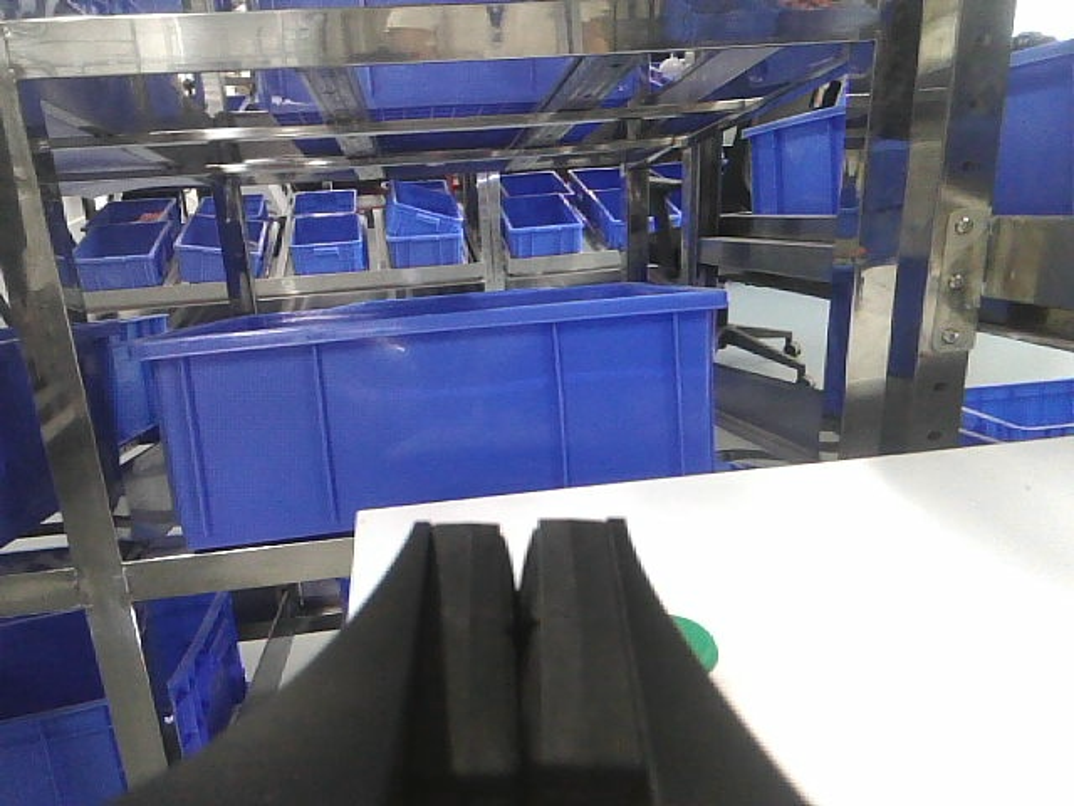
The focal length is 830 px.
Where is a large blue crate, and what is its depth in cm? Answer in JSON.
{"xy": [438, 405], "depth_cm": 65.9}
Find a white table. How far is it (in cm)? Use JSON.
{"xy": [873, 588], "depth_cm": 47.8}
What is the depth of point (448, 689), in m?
0.086
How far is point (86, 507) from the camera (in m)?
0.646
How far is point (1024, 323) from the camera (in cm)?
68.3
